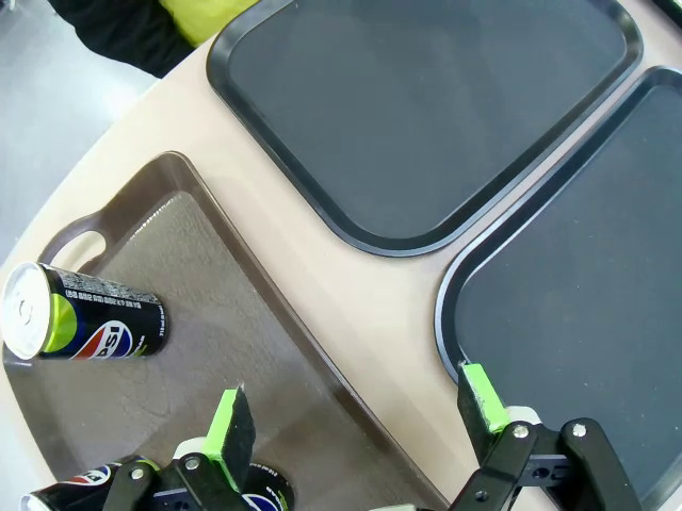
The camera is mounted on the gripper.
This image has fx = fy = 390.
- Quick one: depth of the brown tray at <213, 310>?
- About 256 millimetres
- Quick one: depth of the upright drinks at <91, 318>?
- About 176 millimetres
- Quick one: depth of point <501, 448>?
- About 85 millimetres
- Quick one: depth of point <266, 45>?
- About 281 millimetres
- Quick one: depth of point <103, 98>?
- About 1105 millimetres
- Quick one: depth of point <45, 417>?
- About 266 millimetres
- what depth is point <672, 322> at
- About 206 millimetres
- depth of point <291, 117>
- About 268 millimetres
